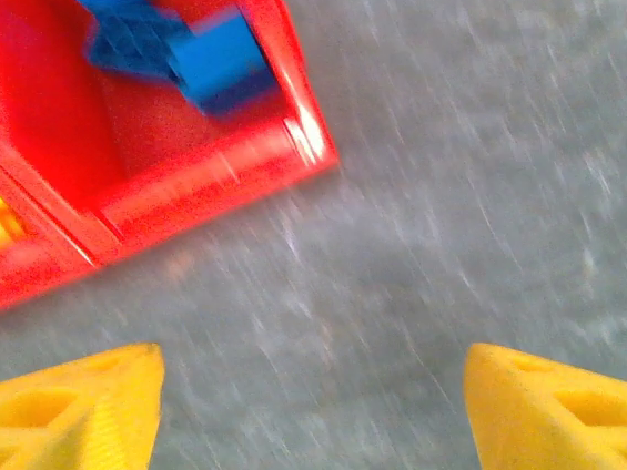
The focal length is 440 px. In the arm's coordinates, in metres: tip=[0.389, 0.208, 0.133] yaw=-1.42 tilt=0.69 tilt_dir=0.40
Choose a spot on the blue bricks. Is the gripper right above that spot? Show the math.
Blue bricks: at (164, 33)
Where the gripper would land: (363, 325)
Offset right in the picture ≈ -0.096 m
Offset up in the picture ≈ 0.147 m
Picture right, in the arm's axes = (cos(yaw), sin(yaw)) = (cos(-1.42), sin(-1.42)) = (0.150, -0.989)
Picture up, in the arm's axes = (-sin(yaw), cos(yaw)) = (0.989, 0.150)
Move = offset right × picture right + offset up × picture up = -0.096 × (0.150, -0.989) + 0.147 × (0.989, 0.150) = (0.131, 0.117) m
Target = tip + move = (0.389, 0.208) + (0.131, 0.117) = (0.520, 0.325) m
Distance to move = √(0.131² + 0.117²) = 0.176 m
Lined up (within 0.02 m)? 0.176 ≥ 0.02, so no
